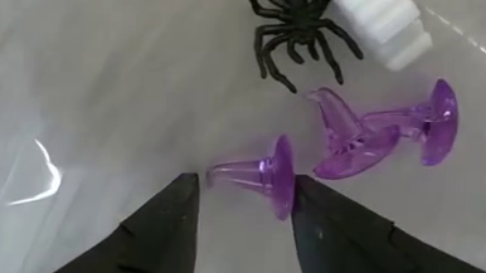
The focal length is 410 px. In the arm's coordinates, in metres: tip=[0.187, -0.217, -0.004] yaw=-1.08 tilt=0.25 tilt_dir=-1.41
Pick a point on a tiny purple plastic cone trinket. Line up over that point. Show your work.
Tiny purple plastic cone trinket: pixel (426, 122)
Where the gripper would land: (245, 192)
Offset right in the picture ≈ 0.044 m
Offset up in the picture ≈ 0.019 m
Picture right, in the arm's axes = (cos(yaw), sin(yaw)) = (cos(-1.08), sin(-1.08)) = (0.471, -0.882)
Picture up, in the arm's axes = (-sin(yaw), cos(yaw)) = (0.882, 0.471)
Move = offset right × picture right + offset up × picture up = 0.044 × (0.471, -0.882) + 0.019 × (0.882, 0.471) = (0.037, -0.030) m
Target = tip + move = (0.187, -0.217) + (0.037, -0.030) = (0.224, -0.247) m
Length of the move = √(0.037² + (-0.030)²) = 0.048 m
Lined up before the move (within 0.02 m)? 0.048 ≥ 0.02, so no
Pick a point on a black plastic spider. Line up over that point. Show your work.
Black plastic spider: pixel (300, 11)
Where the gripper would land: (245, 192)
Offset right in the picture ≈ 0.009 m
Offset up in the picture ≈ 0.047 m
Picture right, in the arm's axes = (cos(yaw), sin(yaw)) = (cos(-1.08), sin(-1.08)) = (0.471, -0.882)
Picture up, in the arm's axes = (-sin(yaw), cos(yaw)) = (0.882, 0.471)
Move = offset right × picture right + offset up × picture up = 0.009 × (0.471, -0.882) + 0.047 × (0.882, 0.471) = (0.046, 0.014) m
Target = tip + move = (0.187, -0.217) + (0.046, 0.014) = (0.233, -0.203) m
Length of the move = √(0.046² + 0.014²) = 0.048 m
Lined up before the move (within 0.02 m)? 0.048 ≥ 0.02, so no
